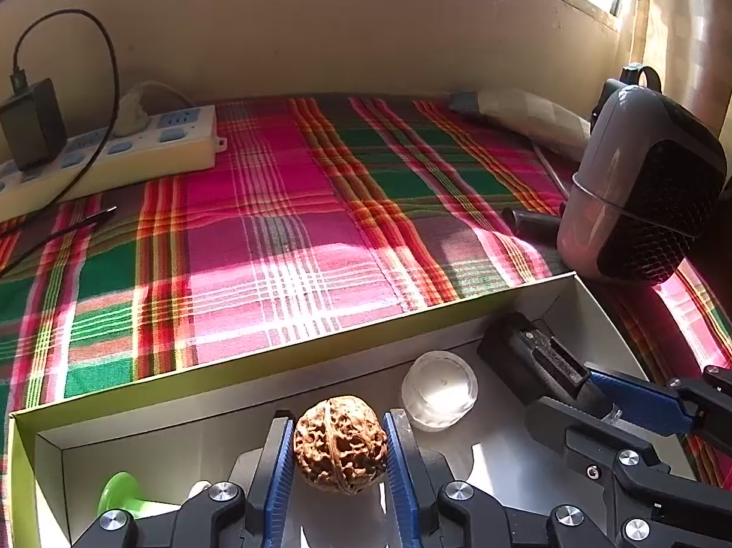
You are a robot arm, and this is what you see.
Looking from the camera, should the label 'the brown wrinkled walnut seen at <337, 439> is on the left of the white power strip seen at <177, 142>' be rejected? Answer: yes
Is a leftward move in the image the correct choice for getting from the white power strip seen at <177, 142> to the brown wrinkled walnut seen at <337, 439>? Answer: no
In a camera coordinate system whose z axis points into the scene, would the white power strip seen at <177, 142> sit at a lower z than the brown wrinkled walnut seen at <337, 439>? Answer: no
